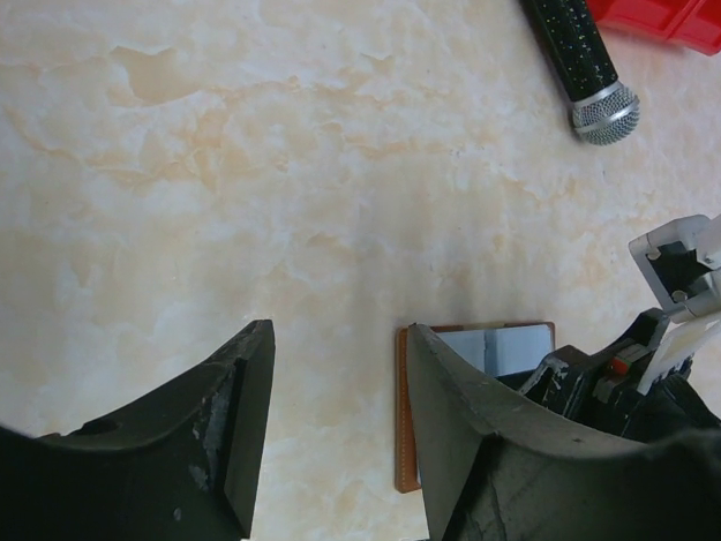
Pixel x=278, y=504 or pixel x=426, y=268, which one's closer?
Pixel x=278, y=504
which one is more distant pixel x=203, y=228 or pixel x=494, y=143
Pixel x=494, y=143
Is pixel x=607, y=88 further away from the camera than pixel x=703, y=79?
Nope
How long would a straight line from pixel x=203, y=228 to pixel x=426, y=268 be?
About 6 inches
